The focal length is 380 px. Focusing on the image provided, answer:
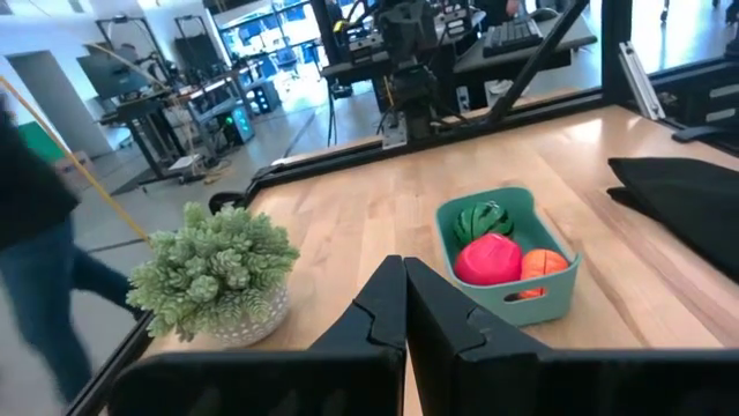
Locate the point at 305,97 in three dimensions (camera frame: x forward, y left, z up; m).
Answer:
(4.816, 0.866, 1.469)

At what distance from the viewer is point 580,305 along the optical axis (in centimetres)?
31.5

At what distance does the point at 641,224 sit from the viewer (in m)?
0.380

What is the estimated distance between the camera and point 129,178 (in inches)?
164.54

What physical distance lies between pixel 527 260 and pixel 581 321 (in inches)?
2.47

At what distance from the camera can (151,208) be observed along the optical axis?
3491 millimetres

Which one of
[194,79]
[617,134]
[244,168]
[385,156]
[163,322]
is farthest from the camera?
[194,79]

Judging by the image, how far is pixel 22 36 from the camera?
4218 mm

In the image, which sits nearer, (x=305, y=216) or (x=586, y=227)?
(x=586, y=227)

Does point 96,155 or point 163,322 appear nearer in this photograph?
point 163,322

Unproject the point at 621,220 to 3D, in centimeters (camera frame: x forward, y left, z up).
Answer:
(39.3, -26.5, -0.9)

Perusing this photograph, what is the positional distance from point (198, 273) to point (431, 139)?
52.3 centimetres

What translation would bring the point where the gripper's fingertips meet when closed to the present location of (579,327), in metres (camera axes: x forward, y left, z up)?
(0.186, -0.154, -0.073)

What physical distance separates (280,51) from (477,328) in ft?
16.514

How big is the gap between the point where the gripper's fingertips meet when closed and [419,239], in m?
0.363

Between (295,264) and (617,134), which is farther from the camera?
(617,134)

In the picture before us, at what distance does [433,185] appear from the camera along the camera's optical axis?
1.933 ft

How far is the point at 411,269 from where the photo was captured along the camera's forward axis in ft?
0.314

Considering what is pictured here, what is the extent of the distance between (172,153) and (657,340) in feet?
14.559

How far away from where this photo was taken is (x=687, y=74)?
2.159 ft

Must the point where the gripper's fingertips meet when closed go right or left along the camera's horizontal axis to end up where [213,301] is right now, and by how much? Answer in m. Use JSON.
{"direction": "left", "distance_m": 0.148}

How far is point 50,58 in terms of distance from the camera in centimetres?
436.1

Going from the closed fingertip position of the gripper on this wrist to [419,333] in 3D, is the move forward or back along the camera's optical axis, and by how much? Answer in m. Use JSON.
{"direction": "back", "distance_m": 0.025}

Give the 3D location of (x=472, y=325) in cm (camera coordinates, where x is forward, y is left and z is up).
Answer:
(6.7, -1.8, -2.0)

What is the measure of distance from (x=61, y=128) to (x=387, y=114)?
5.525m

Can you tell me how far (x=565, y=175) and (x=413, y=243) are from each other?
0.233 metres

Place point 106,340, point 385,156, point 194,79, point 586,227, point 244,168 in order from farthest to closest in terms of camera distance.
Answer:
point 194,79
point 244,168
point 106,340
point 385,156
point 586,227
